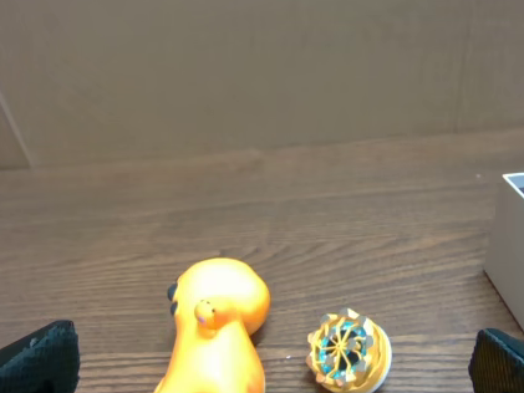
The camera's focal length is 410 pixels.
**If every pixel's x were replaced by width minus x, which side would the small round gold toy located at (349, 358) land on, left or right?**
Left

**Measuring each object's horizontal distance from the right edge of the image, which is farther, the small round gold toy located at (349, 358) or the orange dinosaur toy located at (210, 388)?**
The orange dinosaur toy

